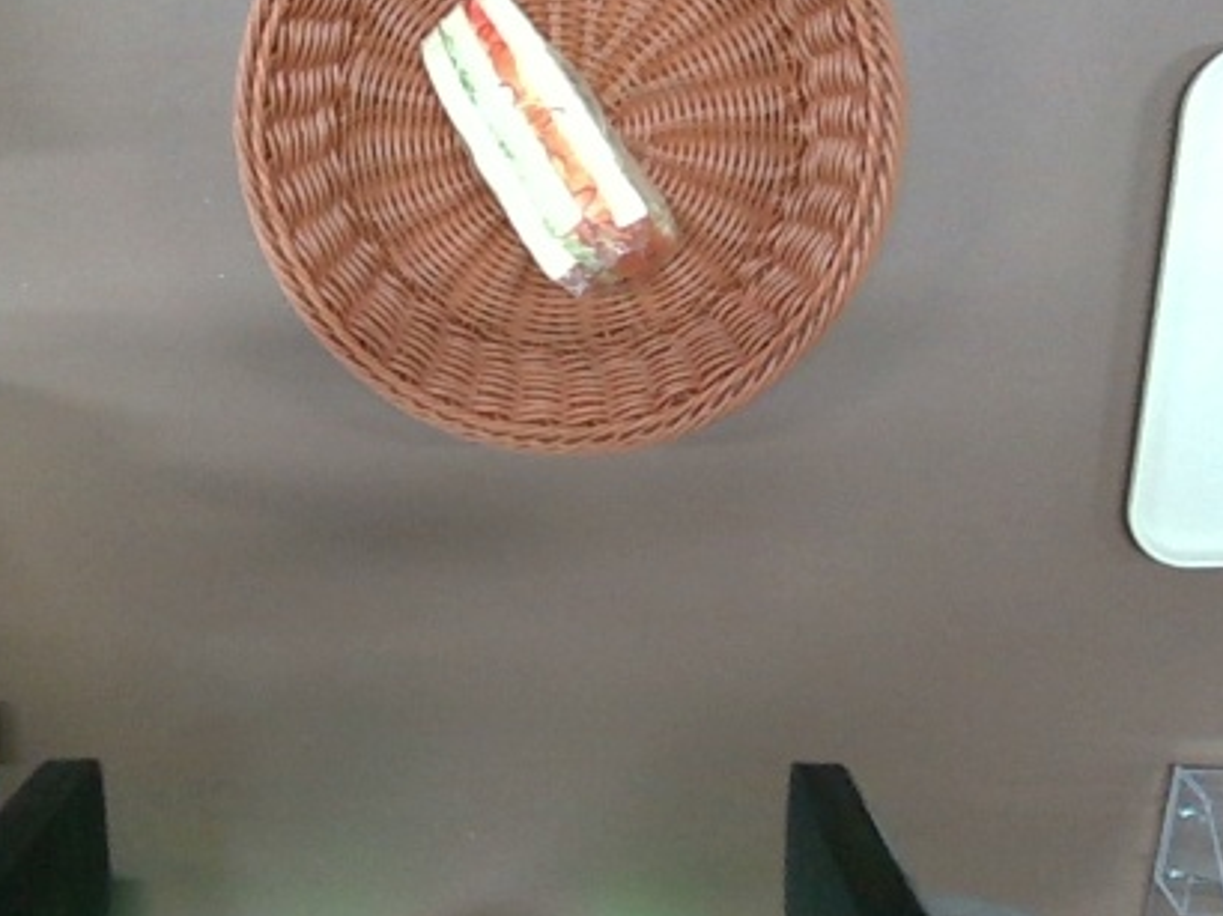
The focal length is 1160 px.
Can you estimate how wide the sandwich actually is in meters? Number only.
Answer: 0.057
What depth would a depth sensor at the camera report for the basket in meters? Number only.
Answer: 0.560
